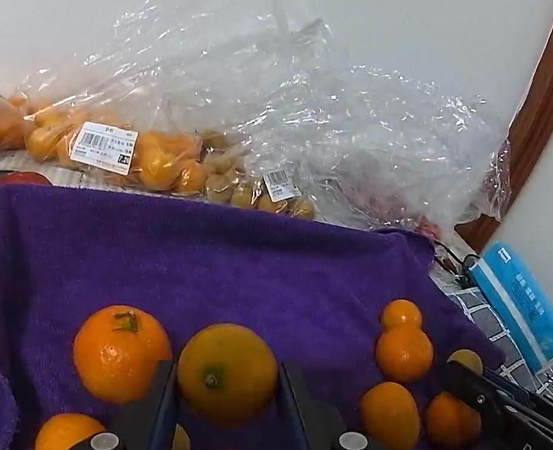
- Which is nearer to us in this shot, the bigger orange at (121,352) or pixel (15,235)?
= bigger orange at (121,352)
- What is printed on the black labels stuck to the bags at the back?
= The labels are white, not black.
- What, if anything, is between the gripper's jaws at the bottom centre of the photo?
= A round, orange citrus-like fruit with a greenish tint is between the jaws.
- Tell me the distance from the viewpoint to the purple towel at (233,256). In cm, please. Just the number.
= 25.8
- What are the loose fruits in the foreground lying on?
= A purple towel
- Depth of pixel (535,313) minus depth of pixel (33,54) in cm? Just the number.
= 4.9
